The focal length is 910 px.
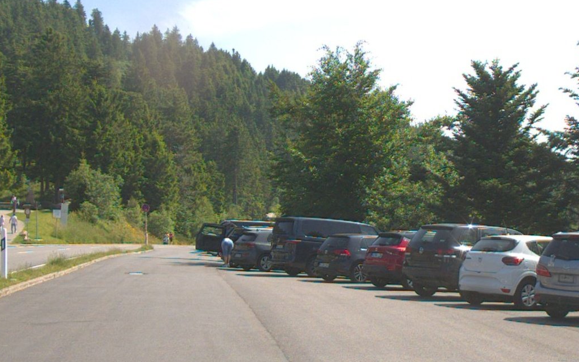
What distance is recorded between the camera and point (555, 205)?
31.7 meters

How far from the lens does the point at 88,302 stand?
668 inches

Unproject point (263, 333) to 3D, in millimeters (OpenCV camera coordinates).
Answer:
(-349, 1990, 12458)

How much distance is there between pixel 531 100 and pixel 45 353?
25433 mm

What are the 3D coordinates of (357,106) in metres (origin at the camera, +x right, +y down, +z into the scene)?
(3.04, -3.16, 40.73)

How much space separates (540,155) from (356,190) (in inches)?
370

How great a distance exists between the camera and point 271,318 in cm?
1461

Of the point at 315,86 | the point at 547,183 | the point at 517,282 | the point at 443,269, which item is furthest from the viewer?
the point at 315,86

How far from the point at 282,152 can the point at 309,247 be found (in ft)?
71.3

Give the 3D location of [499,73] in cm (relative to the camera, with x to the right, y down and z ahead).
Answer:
(765, -373, 3315)

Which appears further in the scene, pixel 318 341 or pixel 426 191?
pixel 426 191

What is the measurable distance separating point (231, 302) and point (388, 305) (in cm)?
314

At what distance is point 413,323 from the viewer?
14.3m

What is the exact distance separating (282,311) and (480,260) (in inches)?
204

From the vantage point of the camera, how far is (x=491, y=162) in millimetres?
33406

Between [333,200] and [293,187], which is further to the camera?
[293,187]

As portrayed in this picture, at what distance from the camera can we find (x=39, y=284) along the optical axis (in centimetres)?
2177

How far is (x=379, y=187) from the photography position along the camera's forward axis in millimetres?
39005

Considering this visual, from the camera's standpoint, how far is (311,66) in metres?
40.5

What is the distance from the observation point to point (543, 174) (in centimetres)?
3283

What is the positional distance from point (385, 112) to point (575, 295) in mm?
25405

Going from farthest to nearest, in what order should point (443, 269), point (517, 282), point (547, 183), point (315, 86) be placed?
1. point (315, 86)
2. point (547, 183)
3. point (443, 269)
4. point (517, 282)

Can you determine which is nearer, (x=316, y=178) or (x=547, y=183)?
(x=547, y=183)
